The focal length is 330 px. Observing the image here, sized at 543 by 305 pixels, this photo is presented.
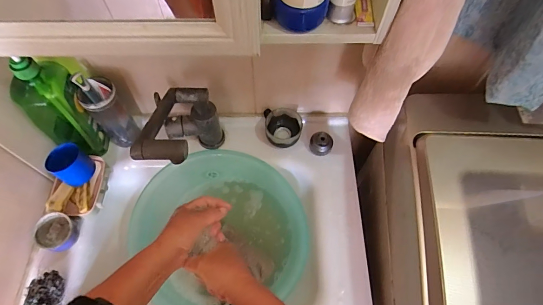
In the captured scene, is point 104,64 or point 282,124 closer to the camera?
point 104,64

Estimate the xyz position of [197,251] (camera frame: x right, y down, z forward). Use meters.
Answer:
(-0.108, 0.144, 0.489)

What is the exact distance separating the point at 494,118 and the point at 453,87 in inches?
5.47

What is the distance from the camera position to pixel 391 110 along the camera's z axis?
52.1cm

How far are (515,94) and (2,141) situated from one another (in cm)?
77.9

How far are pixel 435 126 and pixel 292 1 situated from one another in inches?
16.04

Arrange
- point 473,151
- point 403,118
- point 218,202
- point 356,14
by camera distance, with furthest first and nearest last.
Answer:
point 403,118, point 473,151, point 218,202, point 356,14

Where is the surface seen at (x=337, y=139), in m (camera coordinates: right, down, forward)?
(0.142, -0.028, 0.723)

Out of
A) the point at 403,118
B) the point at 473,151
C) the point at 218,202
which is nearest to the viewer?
the point at 218,202

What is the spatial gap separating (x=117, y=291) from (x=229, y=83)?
415 millimetres

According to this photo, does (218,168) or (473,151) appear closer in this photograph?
(473,151)

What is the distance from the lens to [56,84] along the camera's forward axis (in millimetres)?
561

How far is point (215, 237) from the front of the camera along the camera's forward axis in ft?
1.646

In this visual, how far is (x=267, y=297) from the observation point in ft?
1.382

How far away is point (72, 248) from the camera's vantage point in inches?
24.15

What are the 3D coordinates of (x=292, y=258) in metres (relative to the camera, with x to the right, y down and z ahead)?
(0.041, 0.206, 0.651)

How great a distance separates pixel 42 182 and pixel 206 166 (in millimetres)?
304

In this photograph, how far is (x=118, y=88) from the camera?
2.203ft

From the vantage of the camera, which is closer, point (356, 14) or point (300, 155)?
point (356, 14)

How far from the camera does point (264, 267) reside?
65.2 centimetres

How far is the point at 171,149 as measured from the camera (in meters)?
0.442

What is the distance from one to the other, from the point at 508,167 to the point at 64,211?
792 millimetres

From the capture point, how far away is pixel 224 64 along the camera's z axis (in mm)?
618
